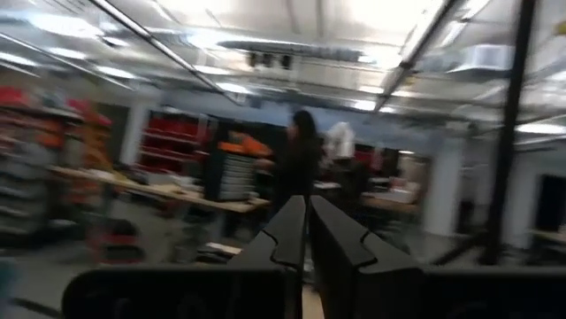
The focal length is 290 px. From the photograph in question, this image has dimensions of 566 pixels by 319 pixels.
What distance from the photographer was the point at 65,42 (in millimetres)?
4370

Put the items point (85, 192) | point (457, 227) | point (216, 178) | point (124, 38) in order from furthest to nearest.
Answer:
point (457, 227) > point (124, 38) > point (85, 192) > point (216, 178)

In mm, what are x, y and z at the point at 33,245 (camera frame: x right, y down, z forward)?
(-2251, 740, 2533)

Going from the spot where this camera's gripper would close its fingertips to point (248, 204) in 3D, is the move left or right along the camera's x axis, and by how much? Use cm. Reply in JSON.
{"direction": "left", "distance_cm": 30.0}

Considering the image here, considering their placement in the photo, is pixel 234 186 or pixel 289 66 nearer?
pixel 234 186

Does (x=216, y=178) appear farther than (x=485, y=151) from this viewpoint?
No

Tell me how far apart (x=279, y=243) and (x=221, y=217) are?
226.7 centimetres

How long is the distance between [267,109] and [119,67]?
259.4 centimetres

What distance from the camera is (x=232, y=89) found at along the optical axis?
507.8 centimetres

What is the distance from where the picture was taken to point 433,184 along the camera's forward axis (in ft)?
15.866

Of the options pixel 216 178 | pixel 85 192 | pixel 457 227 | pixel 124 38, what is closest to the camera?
pixel 216 178

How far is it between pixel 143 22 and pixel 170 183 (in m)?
2.641

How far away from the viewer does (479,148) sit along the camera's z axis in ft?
15.672

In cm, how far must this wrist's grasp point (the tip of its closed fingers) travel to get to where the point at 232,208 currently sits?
196.1

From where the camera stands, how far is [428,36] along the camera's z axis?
7.604ft

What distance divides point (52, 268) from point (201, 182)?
4.480 ft

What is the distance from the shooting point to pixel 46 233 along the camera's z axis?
8.593 feet

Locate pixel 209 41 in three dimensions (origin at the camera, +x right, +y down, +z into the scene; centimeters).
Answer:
(-104.3, -166.3, 392.8)

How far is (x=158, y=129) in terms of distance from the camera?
4.568 m

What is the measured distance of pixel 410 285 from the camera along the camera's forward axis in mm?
41

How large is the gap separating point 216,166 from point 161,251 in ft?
4.266

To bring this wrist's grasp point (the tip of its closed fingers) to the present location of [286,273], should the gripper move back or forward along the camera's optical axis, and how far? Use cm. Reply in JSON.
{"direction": "back", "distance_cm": 7.0}

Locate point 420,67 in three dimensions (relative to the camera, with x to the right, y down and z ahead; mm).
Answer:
(1645, -1142, 3450)

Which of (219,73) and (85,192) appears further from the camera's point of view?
(219,73)

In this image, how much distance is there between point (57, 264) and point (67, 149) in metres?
0.988

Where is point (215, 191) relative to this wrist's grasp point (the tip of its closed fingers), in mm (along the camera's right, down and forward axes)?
(-516, 197, 1975)

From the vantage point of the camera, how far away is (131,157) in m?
4.697
